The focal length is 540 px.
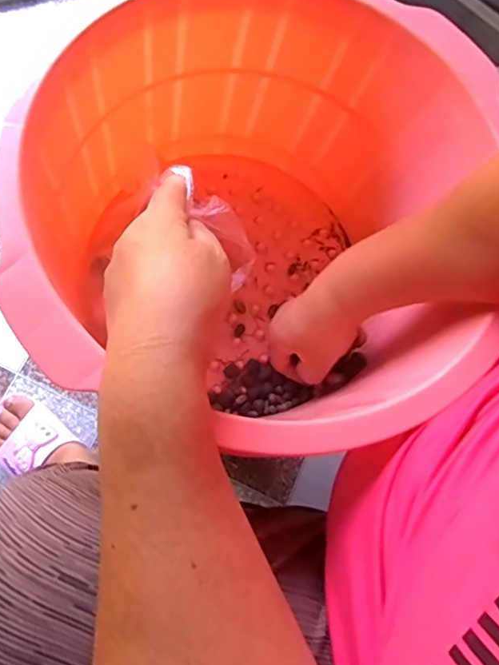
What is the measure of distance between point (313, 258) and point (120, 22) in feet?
0.978

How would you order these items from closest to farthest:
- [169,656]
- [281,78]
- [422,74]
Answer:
1. [169,656]
2. [422,74]
3. [281,78]

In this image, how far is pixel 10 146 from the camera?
0.326m

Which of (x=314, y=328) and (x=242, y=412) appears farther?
(x=242, y=412)

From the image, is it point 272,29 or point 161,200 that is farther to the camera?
point 272,29

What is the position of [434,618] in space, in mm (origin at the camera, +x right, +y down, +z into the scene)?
(67, 105, 222)

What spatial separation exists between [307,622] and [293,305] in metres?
0.228

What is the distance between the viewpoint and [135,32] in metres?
0.399

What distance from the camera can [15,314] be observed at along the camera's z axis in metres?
0.308

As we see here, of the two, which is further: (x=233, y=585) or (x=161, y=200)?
(x=161, y=200)

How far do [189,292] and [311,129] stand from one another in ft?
1.109

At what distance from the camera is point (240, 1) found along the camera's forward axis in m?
0.415

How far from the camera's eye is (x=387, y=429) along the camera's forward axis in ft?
1.079

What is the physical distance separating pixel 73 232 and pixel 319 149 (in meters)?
0.263

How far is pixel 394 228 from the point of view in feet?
1.248

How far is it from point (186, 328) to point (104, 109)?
0.270 m

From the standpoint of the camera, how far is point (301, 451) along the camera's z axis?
0.318 m

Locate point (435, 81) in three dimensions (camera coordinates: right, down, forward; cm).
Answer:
(14.2, -19.5, 42.5)

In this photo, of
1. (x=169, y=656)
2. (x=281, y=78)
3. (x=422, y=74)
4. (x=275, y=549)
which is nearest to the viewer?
(x=169, y=656)

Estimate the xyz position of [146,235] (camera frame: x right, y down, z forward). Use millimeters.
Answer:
(-57, -54, 293)

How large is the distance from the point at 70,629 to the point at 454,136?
1.408 ft

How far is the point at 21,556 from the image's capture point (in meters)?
0.290

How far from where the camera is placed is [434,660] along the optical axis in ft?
0.663
